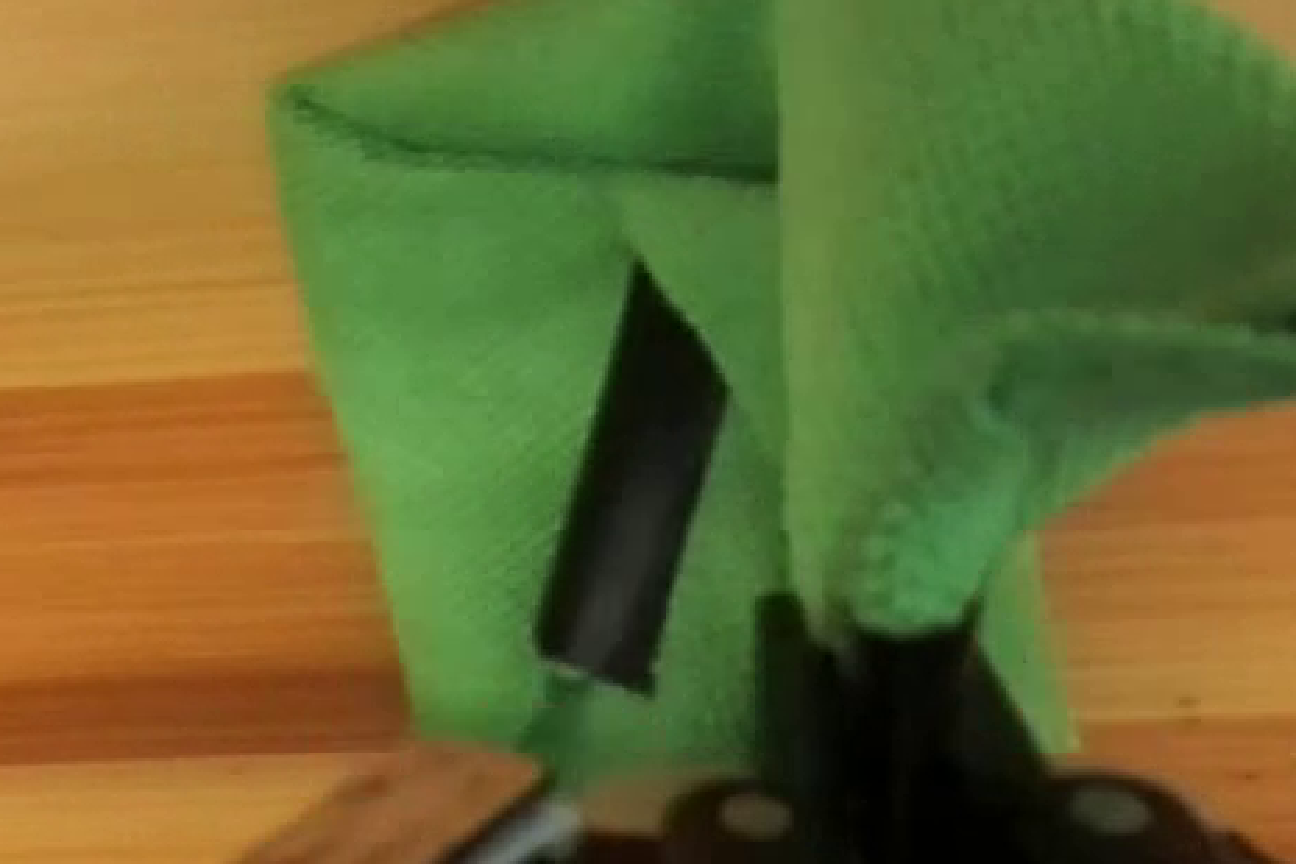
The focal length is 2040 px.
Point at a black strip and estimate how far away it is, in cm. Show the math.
Position in the image: (645, 483)
Edge pixels: (586, 682), (682, 316)
Size in the image = √((682 - 586)² + (682 - 316)²) = 378 px
Actual size ≈ 4.6 cm
Depth = focal length × actual size / size in the image = 2040 × 4.6 / 378 = 24.8 cm
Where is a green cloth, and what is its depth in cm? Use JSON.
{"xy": [898, 229], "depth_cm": 15.8}
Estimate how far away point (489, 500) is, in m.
0.250
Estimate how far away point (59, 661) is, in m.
0.286
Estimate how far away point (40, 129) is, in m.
0.251
